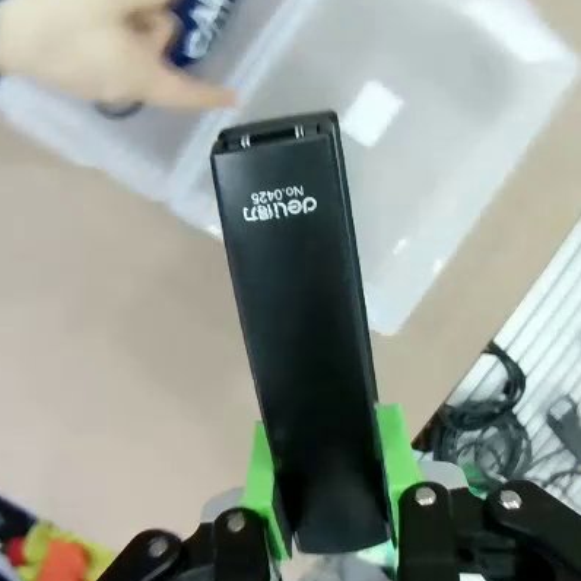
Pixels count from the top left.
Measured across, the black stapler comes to 2.8 centimeters.
